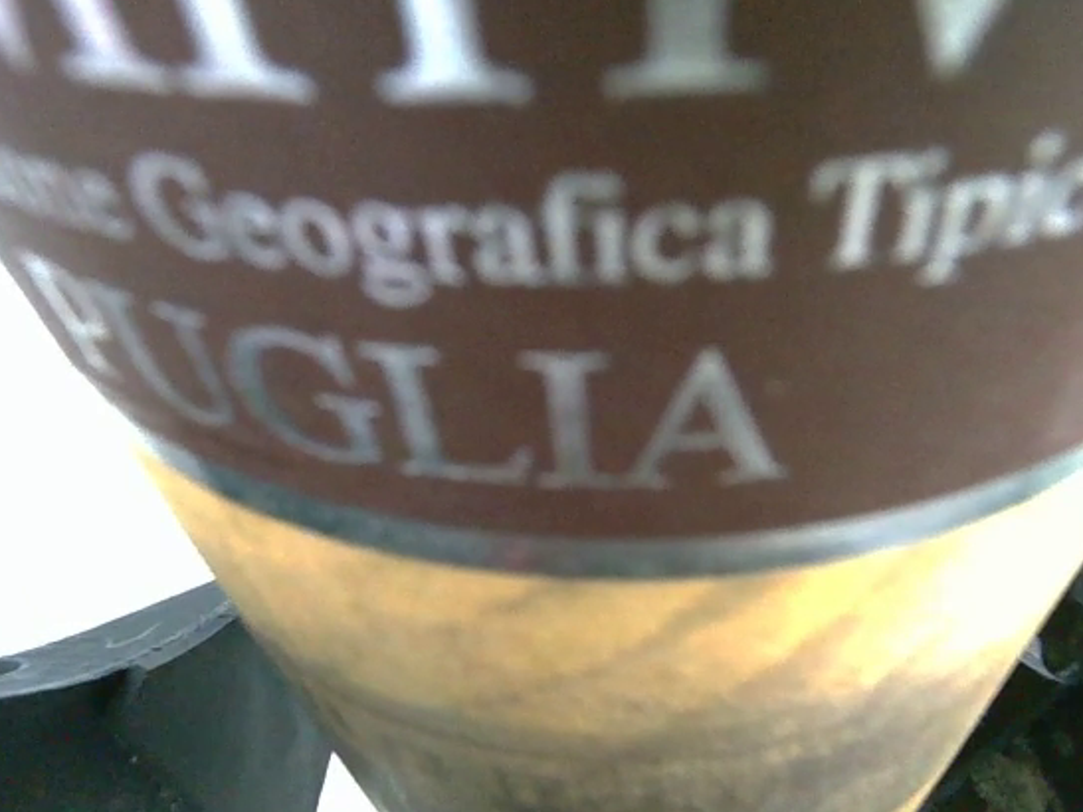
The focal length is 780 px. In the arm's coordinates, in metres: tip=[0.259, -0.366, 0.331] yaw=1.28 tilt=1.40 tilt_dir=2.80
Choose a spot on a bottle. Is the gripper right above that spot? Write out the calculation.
Bottle: at (646, 359)
Going straight down, the gripper lands at: (440, 759)
Offset right in the image ≈ -0.026 m (measured in the arm's xy plane; from this camera angle, the point appears right of the landing spot)
Offset up in the image ≈ -0.036 m (measured in the arm's xy plane; from this camera angle, the point appears above the landing spot)
Image right, in the arm's axes = (cos(yaw), sin(yaw)) = (cos(1.28), sin(1.28)) = (0.287, 0.958)
Image up, in the arm's axes = (-sin(yaw), cos(yaw)) = (-0.958, 0.287)
Move = offset right · image right + offset up · image up = -0.026 · (0.287, 0.958) + (-0.036) · (-0.958, 0.287) = (0.027, -0.035) m
Target = tip + move = (0.259, -0.366) + (0.027, -0.035) = (0.286, -0.401) m
Distance to move = √(0.027² + (-0.035)²) = 0.044 m
Lined up (within 0.02 m)? 0.044 ≥ 0.02, so no
